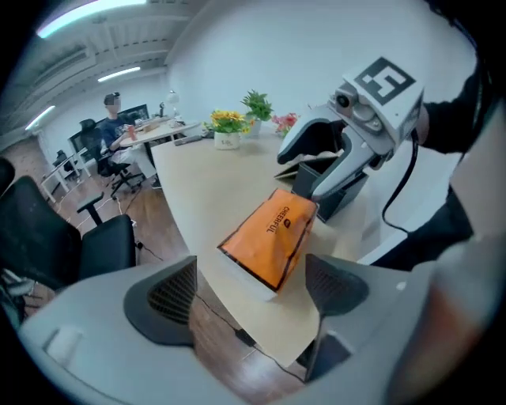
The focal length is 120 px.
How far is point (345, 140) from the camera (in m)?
0.11
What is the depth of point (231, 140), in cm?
49.4
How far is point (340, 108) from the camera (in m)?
0.10
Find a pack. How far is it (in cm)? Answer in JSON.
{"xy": [273, 237], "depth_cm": 13.4}
